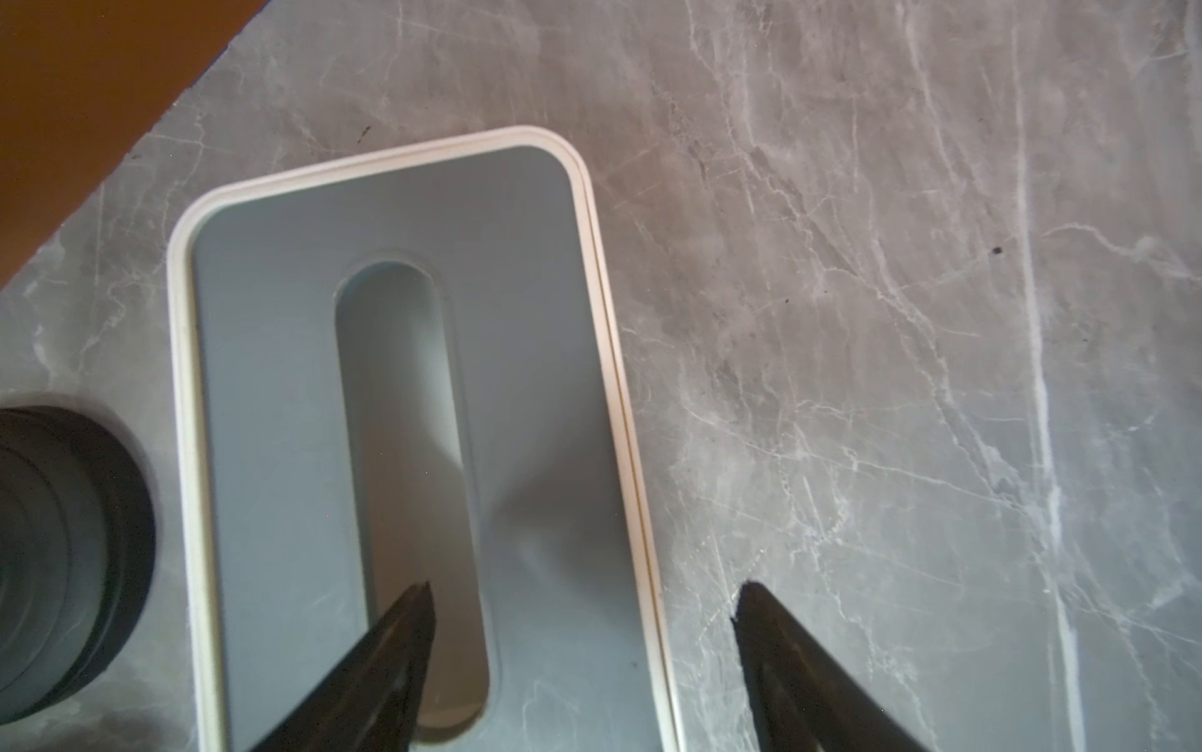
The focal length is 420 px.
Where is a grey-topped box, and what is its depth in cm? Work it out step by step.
Location: (280, 424)
Edge pixels: (180, 474), (636, 436)
Apparent size = sqrt((636 - 180)**2 + (474 - 436)**2) = 458 px
Physical size ~ 12.3 cm
Depth = focal length * physical size / apparent size = 420 * 12.3 / 458 = 11.3 cm
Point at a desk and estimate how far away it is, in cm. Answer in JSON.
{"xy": [911, 324], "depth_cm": 17.0}
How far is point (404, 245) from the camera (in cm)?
11.7
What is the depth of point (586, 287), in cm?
11.4
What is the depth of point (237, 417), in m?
0.115
